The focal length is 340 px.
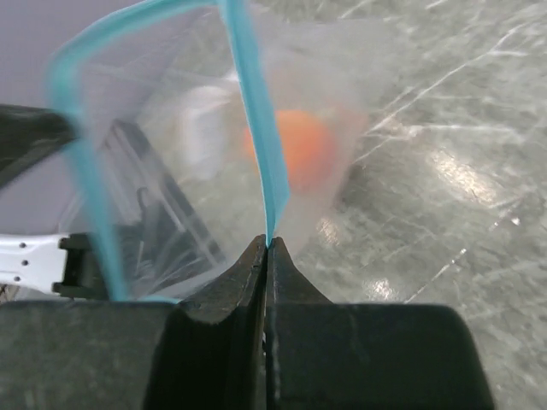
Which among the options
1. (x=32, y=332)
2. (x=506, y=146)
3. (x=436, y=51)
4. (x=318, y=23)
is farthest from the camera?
(x=318, y=23)

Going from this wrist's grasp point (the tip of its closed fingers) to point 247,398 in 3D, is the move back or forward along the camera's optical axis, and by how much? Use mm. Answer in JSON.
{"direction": "back", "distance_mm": 70}

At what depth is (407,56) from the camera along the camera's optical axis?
1.132 feet

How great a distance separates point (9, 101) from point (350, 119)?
19.04 inches

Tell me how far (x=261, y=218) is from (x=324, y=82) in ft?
0.590

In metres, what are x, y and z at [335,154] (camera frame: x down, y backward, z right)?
(-0.055, -0.375, 0.062)

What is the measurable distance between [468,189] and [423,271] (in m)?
0.085

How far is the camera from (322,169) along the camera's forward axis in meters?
0.380

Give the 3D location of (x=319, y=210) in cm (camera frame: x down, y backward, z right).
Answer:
(0.8, -37.7, 4.4)

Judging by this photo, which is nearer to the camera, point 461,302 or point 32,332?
point 32,332

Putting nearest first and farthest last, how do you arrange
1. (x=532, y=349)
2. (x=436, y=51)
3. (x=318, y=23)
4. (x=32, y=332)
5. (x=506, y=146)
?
(x=32, y=332) → (x=532, y=349) → (x=506, y=146) → (x=436, y=51) → (x=318, y=23)

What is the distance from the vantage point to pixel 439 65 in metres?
0.327

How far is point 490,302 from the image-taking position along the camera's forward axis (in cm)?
28.1

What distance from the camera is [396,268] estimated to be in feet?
1.067

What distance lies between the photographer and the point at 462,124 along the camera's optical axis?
0.309 meters

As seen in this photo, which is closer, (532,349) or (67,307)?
(67,307)

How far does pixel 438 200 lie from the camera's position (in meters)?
0.312

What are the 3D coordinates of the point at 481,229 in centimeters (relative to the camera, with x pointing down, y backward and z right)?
(2.3, -29.1, 17.6)

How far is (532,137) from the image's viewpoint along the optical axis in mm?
280

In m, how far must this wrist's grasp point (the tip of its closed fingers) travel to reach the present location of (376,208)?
0.220

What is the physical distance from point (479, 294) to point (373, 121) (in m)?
0.193

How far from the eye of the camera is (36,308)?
34mm

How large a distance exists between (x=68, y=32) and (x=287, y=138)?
13.82 inches

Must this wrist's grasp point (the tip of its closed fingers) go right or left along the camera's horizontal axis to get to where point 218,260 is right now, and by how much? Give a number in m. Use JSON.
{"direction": "left", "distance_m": 0.076}

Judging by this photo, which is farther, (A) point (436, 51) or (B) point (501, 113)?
(A) point (436, 51)

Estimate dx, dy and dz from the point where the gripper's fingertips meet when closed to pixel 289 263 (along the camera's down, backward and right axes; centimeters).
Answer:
(0.1, 3.9, 0.8)
